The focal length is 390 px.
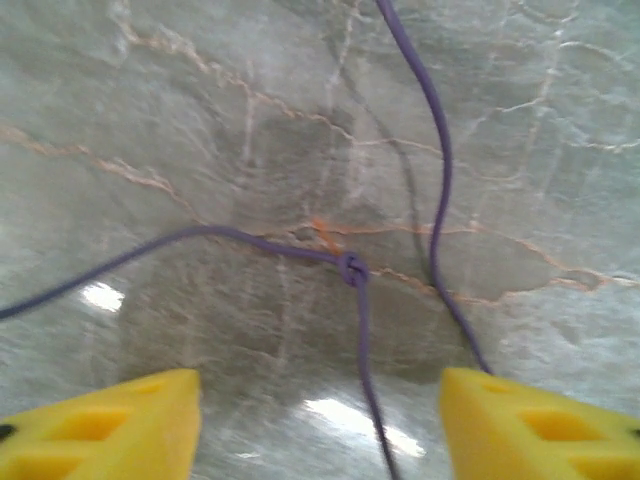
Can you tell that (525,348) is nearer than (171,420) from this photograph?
No

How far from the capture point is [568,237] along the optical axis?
94mm

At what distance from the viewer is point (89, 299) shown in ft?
0.28

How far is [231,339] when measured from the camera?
9.1cm

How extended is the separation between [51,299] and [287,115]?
66 millimetres

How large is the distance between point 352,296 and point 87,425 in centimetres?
5.9

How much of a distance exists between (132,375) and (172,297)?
0.071ft

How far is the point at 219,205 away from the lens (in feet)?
0.28

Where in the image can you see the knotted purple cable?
[351,268]

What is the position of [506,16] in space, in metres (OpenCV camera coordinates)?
(0.041, -0.048, 0.083)

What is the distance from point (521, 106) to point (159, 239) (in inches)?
3.35

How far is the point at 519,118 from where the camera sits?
8.7cm

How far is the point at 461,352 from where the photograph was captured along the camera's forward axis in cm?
9.7

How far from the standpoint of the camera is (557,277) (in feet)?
0.31

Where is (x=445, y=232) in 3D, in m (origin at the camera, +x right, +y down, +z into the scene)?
(0.030, -0.002, 0.091)

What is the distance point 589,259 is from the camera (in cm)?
9.5
